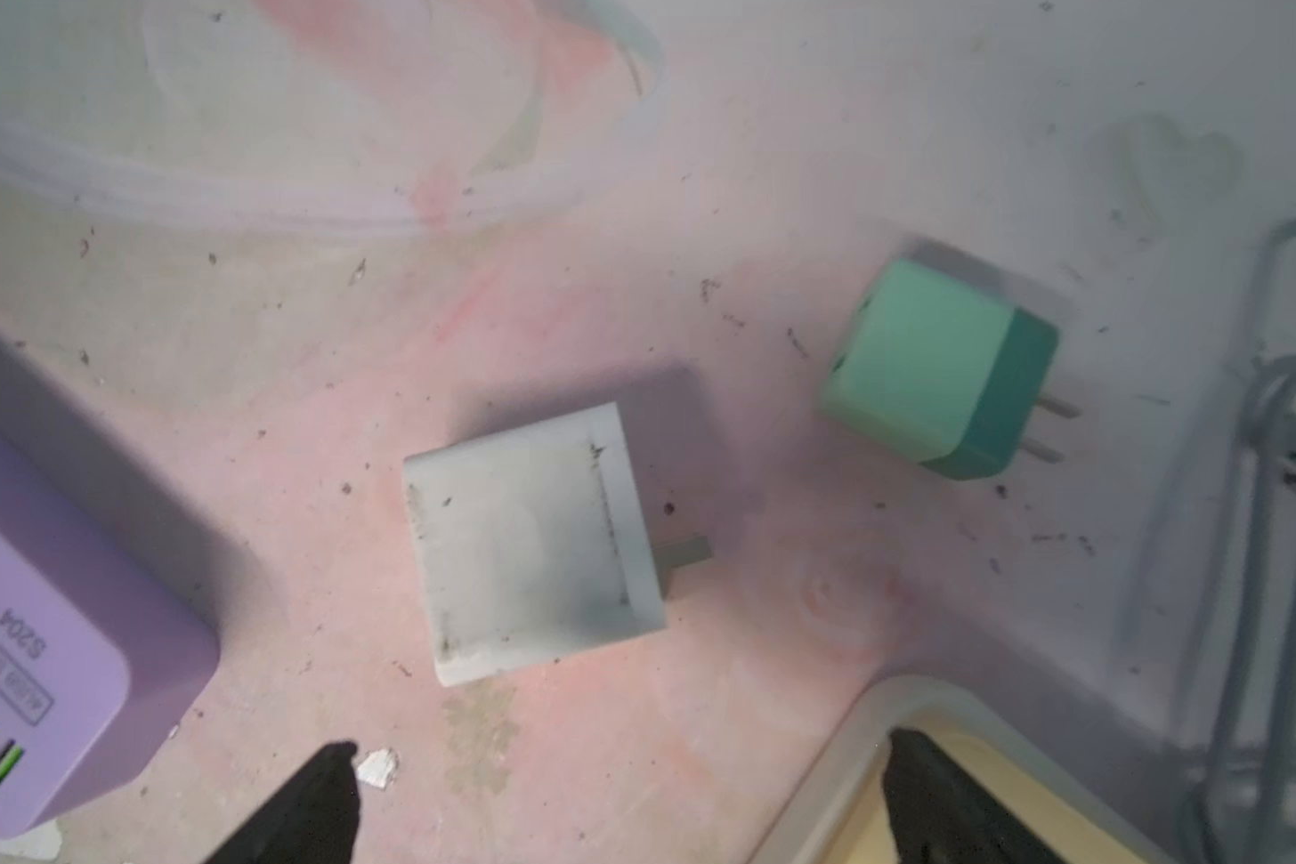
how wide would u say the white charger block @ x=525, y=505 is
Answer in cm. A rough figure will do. 6 centimetres
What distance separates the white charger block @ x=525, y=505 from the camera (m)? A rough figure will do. That's 0.15 metres.
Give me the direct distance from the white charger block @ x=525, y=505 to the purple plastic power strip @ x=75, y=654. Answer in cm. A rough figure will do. About 12 centimetres apart.
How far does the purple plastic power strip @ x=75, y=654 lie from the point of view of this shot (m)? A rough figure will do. 0.15 metres or so.
